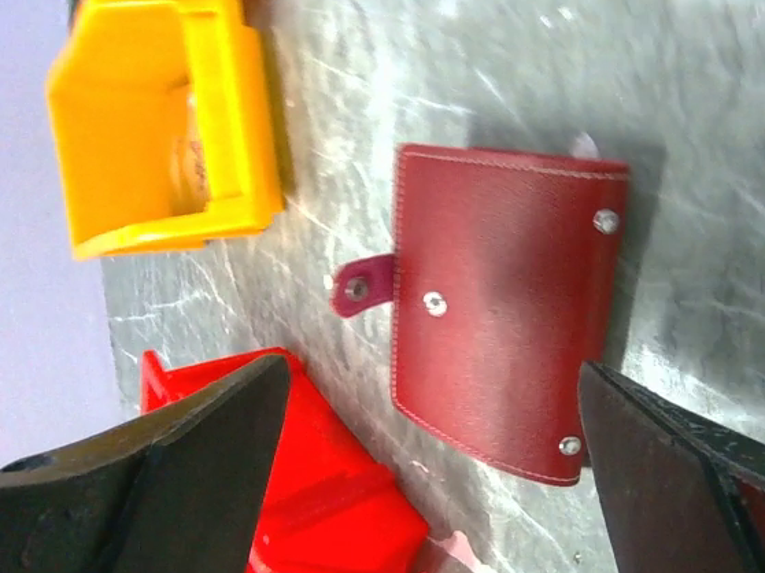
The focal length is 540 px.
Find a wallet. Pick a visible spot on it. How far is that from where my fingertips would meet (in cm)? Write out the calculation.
Where the fingertips would meet: at (441, 371), depth ≈ 14.9 cm
Wallet: at (495, 278), depth ≈ 17.0 cm
Forward = object depth − fingertip depth = 17.0 − 14.9 = 2.1 cm
Right of the fingertips ≈ 1.7 cm
Down from the fingertips ≈ -2.7 cm
Distance = √(forward² + right² + down²) = √(2.1² + 1.7² + (-2.7)²) = 3.8 cm
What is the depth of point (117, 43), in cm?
28.8
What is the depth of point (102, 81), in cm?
33.5
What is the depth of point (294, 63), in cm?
27.7
